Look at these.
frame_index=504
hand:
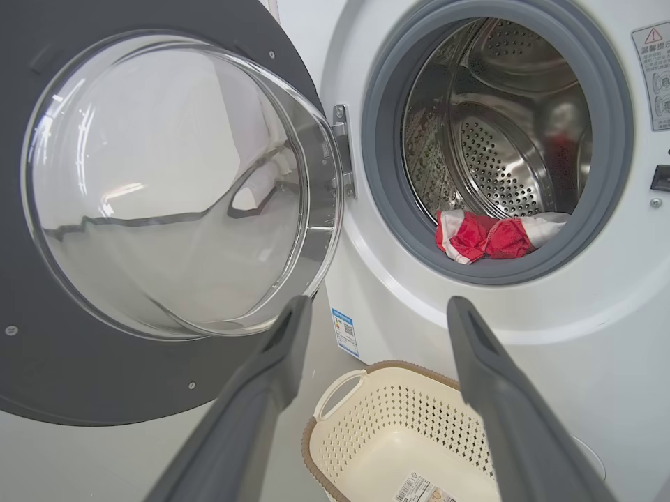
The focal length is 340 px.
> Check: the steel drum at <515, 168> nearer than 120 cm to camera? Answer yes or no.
Yes
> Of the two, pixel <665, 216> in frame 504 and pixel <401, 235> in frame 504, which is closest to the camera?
Pixel <665, 216> in frame 504.
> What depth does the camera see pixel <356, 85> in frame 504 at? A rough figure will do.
49 cm, roughly.
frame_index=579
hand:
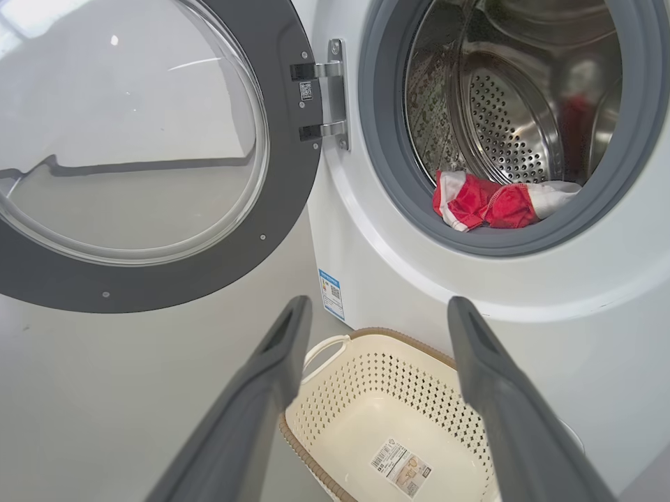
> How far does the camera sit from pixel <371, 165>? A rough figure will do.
Maybe 50 cm.
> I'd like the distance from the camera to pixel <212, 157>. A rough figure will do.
The camera is 45 cm from pixel <212, 157>.
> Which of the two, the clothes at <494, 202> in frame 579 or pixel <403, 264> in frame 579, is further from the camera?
That would be pixel <403, 264> in frame 579.
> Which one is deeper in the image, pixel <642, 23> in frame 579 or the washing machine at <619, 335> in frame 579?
That would be the washing machine at <619, 335> in frame 579.
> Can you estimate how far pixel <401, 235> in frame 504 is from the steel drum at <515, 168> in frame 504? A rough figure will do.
Roughly 36 cm.
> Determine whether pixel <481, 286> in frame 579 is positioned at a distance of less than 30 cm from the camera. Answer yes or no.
No
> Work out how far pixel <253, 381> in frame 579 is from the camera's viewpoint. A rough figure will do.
It's about 8 cm away.
